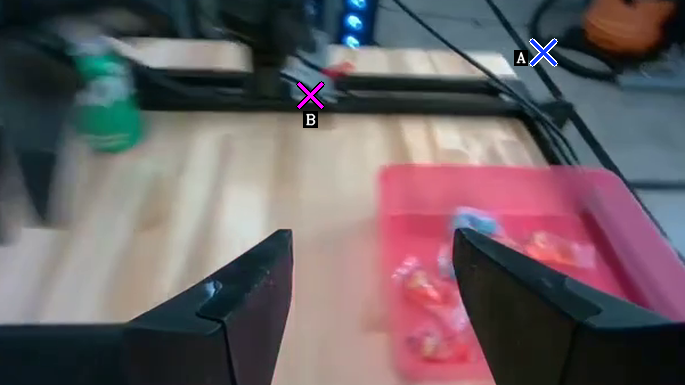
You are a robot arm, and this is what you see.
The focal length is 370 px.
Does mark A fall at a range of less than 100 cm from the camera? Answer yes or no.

no

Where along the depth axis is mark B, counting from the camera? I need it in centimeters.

49.6 cm

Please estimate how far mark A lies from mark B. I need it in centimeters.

255.8 cm

